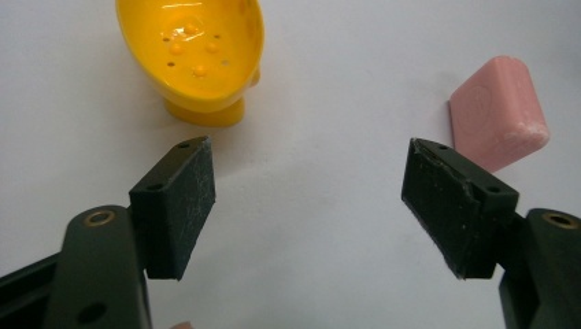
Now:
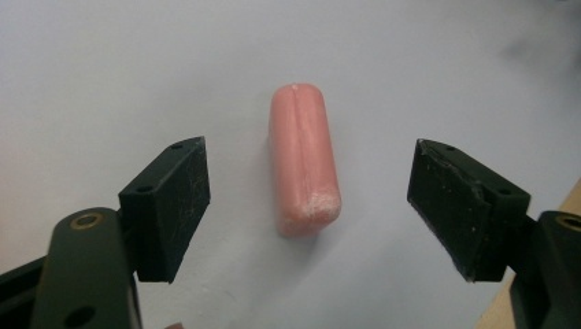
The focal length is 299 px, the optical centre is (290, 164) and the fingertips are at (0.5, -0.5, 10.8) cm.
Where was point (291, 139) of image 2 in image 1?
[510, 87]
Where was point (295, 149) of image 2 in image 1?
[515, 94]
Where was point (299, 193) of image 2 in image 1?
[522, 118]
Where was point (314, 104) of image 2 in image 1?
[524, 73]
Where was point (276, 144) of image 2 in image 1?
[495, 91]
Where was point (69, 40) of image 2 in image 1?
out of view
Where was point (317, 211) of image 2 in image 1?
[537, 133]
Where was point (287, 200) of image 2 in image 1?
[508, 121]
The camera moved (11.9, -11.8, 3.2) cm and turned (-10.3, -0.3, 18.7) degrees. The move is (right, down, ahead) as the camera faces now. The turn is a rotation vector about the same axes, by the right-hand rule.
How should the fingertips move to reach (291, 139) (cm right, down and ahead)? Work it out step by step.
Same point in image 1: (510, 87)
Lens distortion: small
With the camera's turn undone = (510, 87) rotated by (10.3, 0.3, -18.7) degrees = (483, -49)
Disparity in x = 483 - 291 = 192 px
Pixels from centre = 483 - 290 = 193 px
Depth = (focal length × move right - pixels from centre × move ahead) / disparity = (299 × 11.9 - 193 × 3.2) / 192 = (3558.1 - 617.6) / 192 = 2940.5 / 192 = 15.3 cm
Right of the camera = (x - centre x) × depth / focal length = (291 - 290) × 15.3 / 299 = 0.1 cm
Down from the camera = (y - centre y) × depth / focal length = (139 - 164) × 15.3 / 299 = -1.3 cm
Offset = (right, down, depth) - fingertips = (0.1, -1.3, 15.3) - (0.5, -0.5, 10.8) = (-0.4, -0.8, 4.5) cm
Would closing now pinch that exact spot? no
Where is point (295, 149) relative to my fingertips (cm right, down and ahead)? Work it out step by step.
Same point in image 1: (515, 94)
Lens distortion: small
With the camera's turn undone = (515, 94) rotated by (10.3, 0.3, -18.7) degrees = (490, -43)
Disparity in x = 490 - 295 = 195 px
Pixels from centre = 490 - 290 = 200 px
Depth = (focal length × move right - pixels from centre × move ahead) / disparity = (299 × 11.9 - 200 × 3.2) / 195 = (3558.1 - 640) / 195 = 2918.1 / 195 = 15.0 cm
Right of the camera = (x - centre x) × depth / focal length = (295 - 290) × 15.0 / 299 = 0.3 cm
Down from the camera = (y - centre y) × depth / focal length = (149 - 164) × 15.0 / 299 = -0.8 cm
Offset = (right, down, depth) - fingertips = (0.3, -0.8, 15.0) - (0.5, -0.5, 10.8) = (-0.2, -0.3, 4.2) cm
Would closing now pinch that exact spot? no
